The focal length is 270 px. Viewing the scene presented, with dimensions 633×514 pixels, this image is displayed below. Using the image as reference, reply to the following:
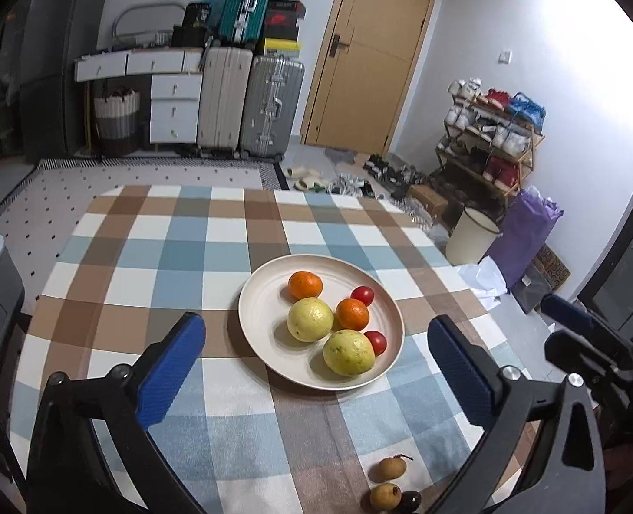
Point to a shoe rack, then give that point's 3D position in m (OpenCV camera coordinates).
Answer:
(492, 135), at (1.277, -0.850, 1.470)

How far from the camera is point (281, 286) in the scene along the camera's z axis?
43.1cm

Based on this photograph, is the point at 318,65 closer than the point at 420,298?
No

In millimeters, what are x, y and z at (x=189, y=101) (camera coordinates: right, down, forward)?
(-973, -1171, 1621)

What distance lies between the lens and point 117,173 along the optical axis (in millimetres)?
1500

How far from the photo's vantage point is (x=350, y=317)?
14.61 inches

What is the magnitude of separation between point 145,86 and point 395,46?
8.942ft

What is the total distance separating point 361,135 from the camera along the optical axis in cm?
308.1

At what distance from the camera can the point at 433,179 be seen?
2106 millimetres

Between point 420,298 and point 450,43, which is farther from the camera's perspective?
point 450,43

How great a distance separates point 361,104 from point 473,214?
2.027 metres

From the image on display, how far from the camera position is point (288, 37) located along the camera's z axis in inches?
63.00

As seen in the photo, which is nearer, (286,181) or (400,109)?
(286,181)

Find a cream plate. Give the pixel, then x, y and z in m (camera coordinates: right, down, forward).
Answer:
(260, 309), at (-0.082, 0.077, 0.383)

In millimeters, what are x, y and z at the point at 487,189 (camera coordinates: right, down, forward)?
(1357, -514, 1760)

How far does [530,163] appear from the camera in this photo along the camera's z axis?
1.407 m

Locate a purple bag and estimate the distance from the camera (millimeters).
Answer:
(529, 230), 1292 millimeters

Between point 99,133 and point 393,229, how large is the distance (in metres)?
2.460

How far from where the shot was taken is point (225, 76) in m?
1.553

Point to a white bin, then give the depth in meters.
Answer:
(471, 239), 1.500 meters

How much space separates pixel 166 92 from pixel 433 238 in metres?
2.303

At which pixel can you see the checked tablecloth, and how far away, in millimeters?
[171,248], 432 millimeters
